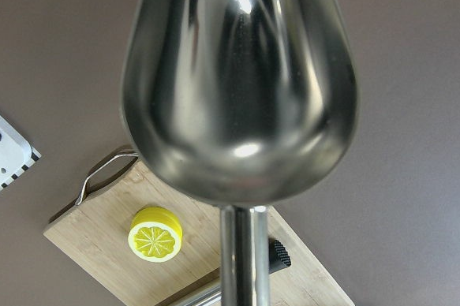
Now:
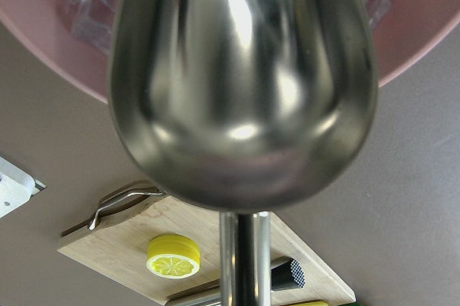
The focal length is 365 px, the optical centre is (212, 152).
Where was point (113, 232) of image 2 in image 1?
[98, 205]
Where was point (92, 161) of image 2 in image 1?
[84, 121]
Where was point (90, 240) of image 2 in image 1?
[76, 217]
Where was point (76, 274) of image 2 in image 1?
[59, 281]
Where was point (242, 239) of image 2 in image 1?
moved
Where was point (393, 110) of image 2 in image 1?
hidden
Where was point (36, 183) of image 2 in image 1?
[33, 152]
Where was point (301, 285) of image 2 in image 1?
[286, 264]
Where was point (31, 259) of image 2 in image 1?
[17, 257]
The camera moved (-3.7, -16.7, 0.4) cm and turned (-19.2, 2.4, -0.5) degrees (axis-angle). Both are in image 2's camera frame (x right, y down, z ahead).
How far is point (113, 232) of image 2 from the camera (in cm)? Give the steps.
Same point in image 1: (98, 205)
Lens distortion: small
With the camera's turn undone = (98, 205) rotated by (19.2, -2.4, 0.5) degrees = (80, 80)
Disparity in y = 80 − 232 = -152 px
Pixels from centre = 80 − 152 = -72 px
Depth = (focal length × move down − pixels from centre × move ahead) / disparity = (365 × (-16.7) − (-72) × 0.4) / (-152) = (-6095.5 − (-28.8)) / (-152) = -6066.7 / (-152) = 39.9 cm
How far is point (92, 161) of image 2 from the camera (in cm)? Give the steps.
Same point in image 1: (84, 121)
Lens distortion: small
With the camera's turn undone = (84, 121) rotated by (19.2, -2.4, 0.5) degrees = (54, -14)
Disparity in y = -14 − 161 = -175 px
Pixels from centre = -14 − 152 = -166 px
Depth = (focal length × move down − pixels from centre × move ahead) / disparity = (365 × (-16.7) − (-166) × 0.4) / (-175) = (-6095.5 − (-66.4)) / (-175) = -6029.1 / (-175) = 34.5 cm
